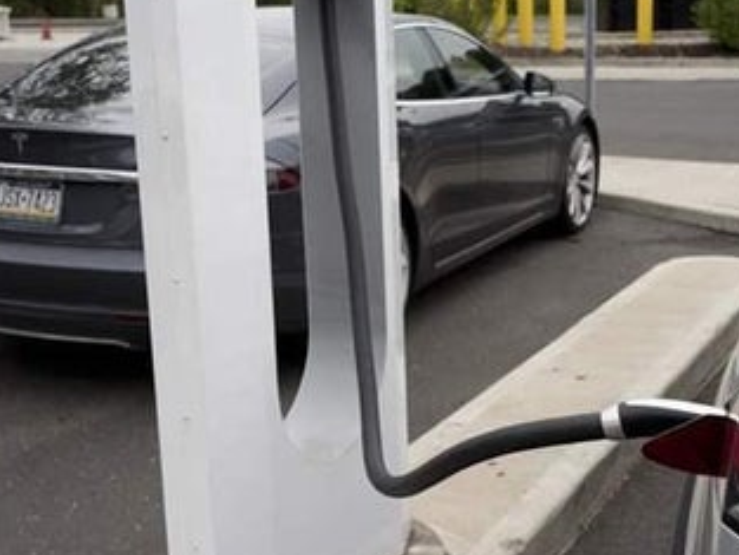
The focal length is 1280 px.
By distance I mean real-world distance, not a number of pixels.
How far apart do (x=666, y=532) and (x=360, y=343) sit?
1.48m

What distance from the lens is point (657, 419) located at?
6.54 feet

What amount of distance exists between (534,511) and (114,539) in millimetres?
1310

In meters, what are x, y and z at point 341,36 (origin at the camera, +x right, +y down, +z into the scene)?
(-0.07, -0.58, 3.05)

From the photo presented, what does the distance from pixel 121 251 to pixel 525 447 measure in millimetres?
2896

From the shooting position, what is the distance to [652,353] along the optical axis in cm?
516

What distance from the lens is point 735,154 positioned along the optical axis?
11449 mm

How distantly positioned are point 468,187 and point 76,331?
7.39ft

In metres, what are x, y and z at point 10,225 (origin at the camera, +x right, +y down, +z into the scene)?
(-1.43, -0.21, 5.19)

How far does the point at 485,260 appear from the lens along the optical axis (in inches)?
298

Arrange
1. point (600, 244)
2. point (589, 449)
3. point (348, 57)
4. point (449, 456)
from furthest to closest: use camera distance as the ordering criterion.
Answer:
point (600, 244), point (589, 449), point (348, 57), point (449, 456)

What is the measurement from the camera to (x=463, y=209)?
21.2 ft

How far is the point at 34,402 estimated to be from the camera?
5.26 metres

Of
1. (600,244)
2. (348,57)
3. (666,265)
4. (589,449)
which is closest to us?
(348,57)

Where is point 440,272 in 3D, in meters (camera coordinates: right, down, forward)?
(0.35, -0.02, 6.25)

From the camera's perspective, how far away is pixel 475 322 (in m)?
6.29

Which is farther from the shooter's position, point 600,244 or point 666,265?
point 600,244

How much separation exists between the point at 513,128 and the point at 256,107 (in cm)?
449

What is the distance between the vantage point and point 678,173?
32.4 feet

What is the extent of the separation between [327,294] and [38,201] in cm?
226

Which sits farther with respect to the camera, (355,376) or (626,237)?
(626,237)

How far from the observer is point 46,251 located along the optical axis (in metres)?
5.09
